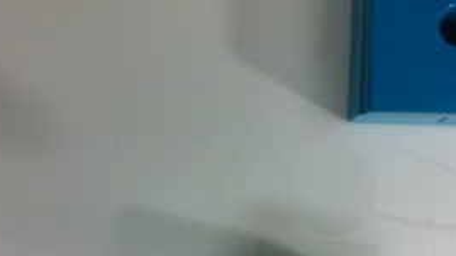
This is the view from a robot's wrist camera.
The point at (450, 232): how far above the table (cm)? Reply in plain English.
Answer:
Its height is 0.0cm.
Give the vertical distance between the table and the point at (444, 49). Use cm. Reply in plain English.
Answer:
It's 2.7cm up.
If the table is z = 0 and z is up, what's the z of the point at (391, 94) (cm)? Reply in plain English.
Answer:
Its height is 2.7cm.
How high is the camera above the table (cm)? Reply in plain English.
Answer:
It's 22.6cm up.
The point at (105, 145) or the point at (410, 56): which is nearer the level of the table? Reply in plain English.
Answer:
The point at (105, 145) is lower.
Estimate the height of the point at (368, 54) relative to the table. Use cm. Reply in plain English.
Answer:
Its height is 2.5cm.
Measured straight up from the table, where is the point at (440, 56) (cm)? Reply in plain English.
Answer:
Its height is 2.7cm.
